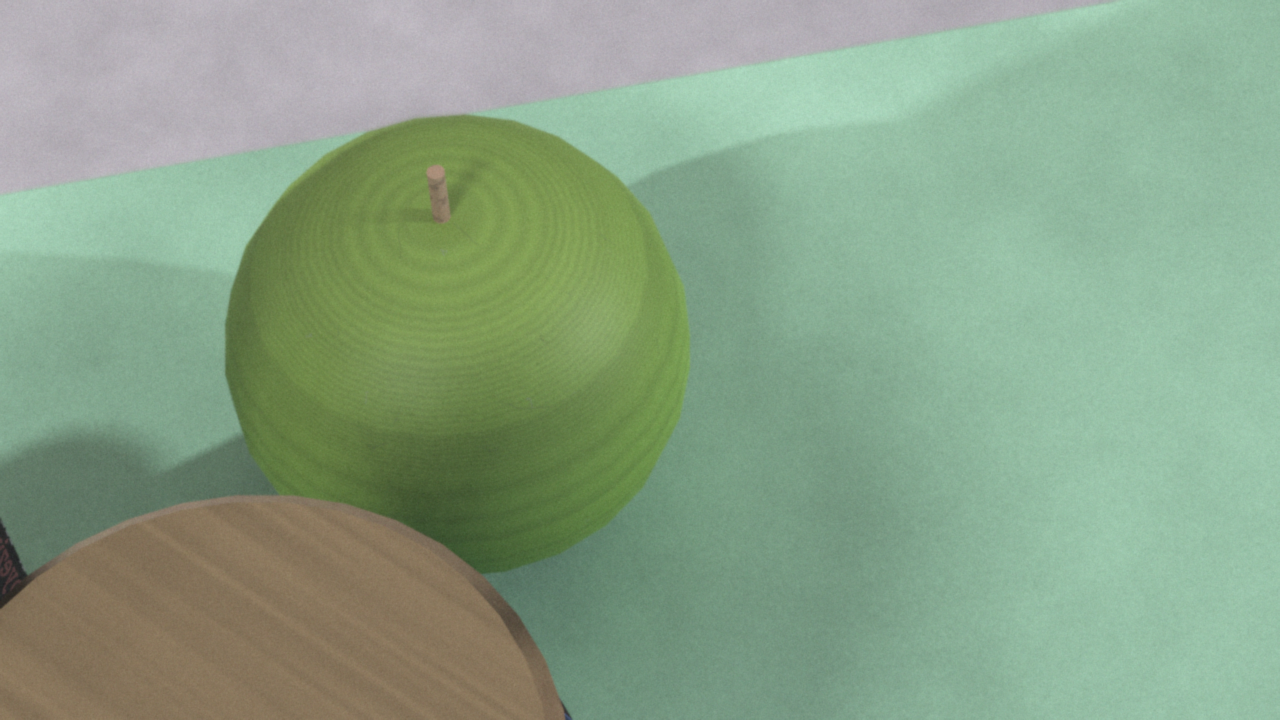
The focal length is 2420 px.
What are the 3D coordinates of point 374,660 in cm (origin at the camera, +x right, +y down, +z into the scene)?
(-2.6, 2.9, 23.3)

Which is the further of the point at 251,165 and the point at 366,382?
the point at 251,165

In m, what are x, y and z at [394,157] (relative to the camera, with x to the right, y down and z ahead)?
(-0.036, -0.029, 0.351)

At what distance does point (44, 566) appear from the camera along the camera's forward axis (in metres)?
0.241

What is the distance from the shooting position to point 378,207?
0.345m

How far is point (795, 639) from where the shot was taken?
37.7 centimetres

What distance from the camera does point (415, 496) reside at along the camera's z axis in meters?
0.342

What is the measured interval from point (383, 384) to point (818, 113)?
0.426ft

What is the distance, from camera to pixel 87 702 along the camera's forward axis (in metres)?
0.231

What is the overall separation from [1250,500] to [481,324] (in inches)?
5.30

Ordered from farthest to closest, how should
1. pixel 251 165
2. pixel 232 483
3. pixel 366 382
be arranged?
pixel 251 165
pixel 232 483
pixel 366 382

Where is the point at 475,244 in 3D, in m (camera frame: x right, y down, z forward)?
(-0.023, -0.016, 0.340)

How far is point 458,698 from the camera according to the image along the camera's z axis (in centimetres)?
23.1

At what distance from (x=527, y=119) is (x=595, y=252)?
96mm

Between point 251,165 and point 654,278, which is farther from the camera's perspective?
point 251,165

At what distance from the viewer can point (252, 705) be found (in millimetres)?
230

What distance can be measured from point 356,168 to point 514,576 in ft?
0.240

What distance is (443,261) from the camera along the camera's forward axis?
339 mm

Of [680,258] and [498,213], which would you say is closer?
[498,213]

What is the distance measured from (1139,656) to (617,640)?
0.265 feet

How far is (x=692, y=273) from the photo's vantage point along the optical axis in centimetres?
41.7

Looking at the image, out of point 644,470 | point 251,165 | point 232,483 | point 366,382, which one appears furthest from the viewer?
point 251,165

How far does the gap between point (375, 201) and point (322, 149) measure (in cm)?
9.1
